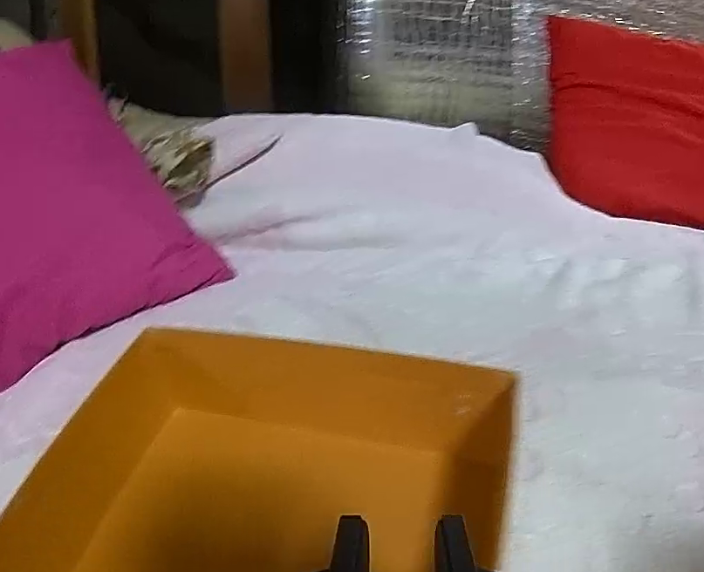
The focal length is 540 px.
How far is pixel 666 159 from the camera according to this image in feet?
2.317

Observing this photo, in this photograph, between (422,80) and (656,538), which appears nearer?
(656,538)

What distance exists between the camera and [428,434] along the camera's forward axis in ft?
0.857

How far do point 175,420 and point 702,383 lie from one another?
354 millimetres

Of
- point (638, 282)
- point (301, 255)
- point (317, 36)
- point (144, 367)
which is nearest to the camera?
point (144, 367)

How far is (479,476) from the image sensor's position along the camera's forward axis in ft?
0.798

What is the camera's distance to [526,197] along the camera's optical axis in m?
0.576

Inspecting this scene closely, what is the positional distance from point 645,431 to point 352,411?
179 millimetres

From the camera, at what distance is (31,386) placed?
0.354 m

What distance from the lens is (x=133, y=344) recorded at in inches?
10.62

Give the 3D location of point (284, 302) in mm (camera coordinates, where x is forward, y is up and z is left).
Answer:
(439, -13, 55)

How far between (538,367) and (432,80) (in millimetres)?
776

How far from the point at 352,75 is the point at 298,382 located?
879 mm

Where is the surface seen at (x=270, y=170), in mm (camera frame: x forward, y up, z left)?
(591, 132, 91)

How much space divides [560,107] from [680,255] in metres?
0.379

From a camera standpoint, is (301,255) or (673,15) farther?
(673,15)

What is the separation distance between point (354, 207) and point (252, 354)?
32.5 centimetres

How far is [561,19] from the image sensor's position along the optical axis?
82.1cm

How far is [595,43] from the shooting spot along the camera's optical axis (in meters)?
0.787

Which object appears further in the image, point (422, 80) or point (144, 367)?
point (422, 80)

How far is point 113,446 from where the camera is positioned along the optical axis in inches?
9.93

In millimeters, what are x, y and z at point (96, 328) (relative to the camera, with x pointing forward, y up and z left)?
(416, -27, 215)

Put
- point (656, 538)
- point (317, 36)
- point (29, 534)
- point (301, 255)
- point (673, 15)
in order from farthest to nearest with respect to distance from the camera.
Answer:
point (317, 36) > point (673, 15) > point (301, 255) > point (656, 538) > point (29, 534)
